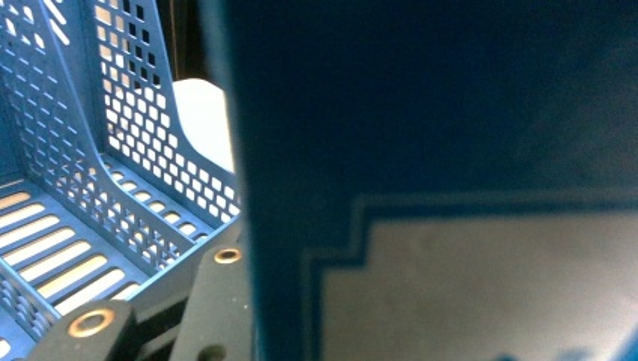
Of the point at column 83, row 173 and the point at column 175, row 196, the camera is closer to the point at column 83, row 173.
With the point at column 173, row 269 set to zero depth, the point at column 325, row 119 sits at -6.5 inches.
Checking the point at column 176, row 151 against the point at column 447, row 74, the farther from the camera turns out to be the point at column 176, row 151.
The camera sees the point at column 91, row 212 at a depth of 11.9 inches.
